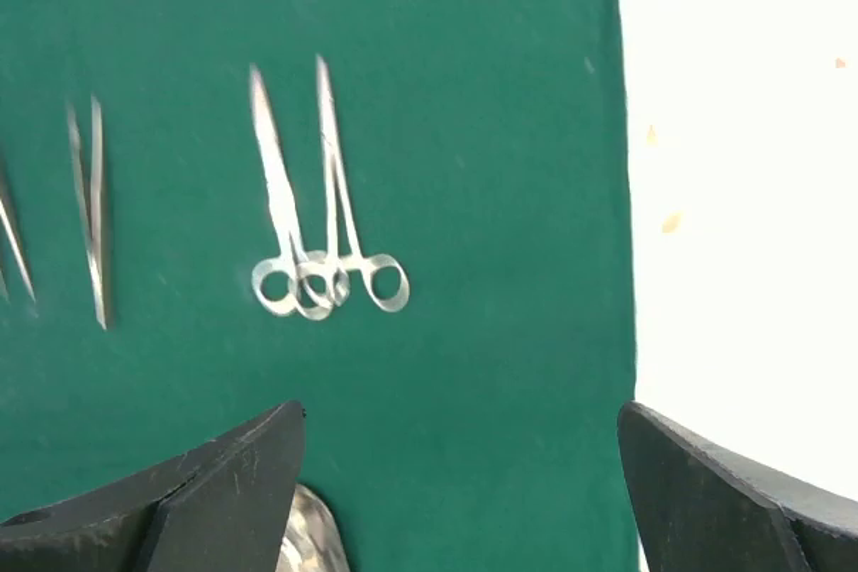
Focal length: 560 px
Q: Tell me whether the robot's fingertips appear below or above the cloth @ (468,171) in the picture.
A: below
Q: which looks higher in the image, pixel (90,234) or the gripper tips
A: pixel (90,234)
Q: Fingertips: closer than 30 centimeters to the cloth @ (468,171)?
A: yes
